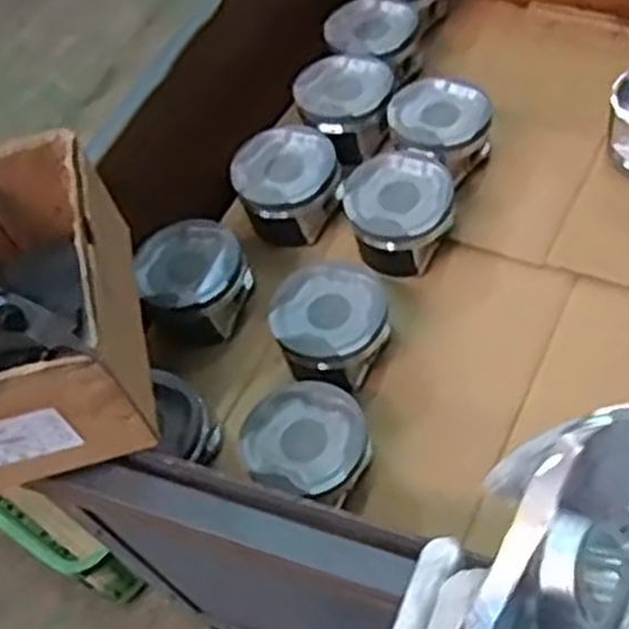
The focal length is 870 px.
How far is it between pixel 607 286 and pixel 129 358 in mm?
410

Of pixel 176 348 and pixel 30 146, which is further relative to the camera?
pixel 176 348

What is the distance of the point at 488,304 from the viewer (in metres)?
0.75

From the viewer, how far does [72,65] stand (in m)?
1.82

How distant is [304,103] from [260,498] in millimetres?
450

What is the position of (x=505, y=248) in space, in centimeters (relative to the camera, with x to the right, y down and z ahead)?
(16.9, -5.7, 77.0)

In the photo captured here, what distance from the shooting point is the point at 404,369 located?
2.349 ft

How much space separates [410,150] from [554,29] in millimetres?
295

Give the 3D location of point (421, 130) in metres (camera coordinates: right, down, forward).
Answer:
(0.098, -0.159, 0.803)

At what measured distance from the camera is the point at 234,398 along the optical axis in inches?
28.88

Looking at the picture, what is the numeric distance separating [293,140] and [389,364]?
227 mm

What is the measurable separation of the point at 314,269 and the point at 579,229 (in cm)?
23.2

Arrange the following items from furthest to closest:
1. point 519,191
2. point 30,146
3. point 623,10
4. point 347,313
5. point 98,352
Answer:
1. point 623,10
2. point 519,191
3. point 347,313
4. point 30,146
5. point 98,352

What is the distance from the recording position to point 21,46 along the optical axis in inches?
69.74

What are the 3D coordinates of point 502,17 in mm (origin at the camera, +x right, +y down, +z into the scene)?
(208, -315, 987)

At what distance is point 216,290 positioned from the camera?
743 mm

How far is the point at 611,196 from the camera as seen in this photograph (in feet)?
2.52

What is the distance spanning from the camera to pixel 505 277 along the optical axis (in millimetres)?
759

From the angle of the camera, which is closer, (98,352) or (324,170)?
(98,352)

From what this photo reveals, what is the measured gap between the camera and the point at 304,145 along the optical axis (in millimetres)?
809

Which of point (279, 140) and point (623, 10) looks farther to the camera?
point (623, 10)

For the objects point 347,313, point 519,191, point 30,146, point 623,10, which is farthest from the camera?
point 623,10

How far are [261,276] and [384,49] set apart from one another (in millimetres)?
266
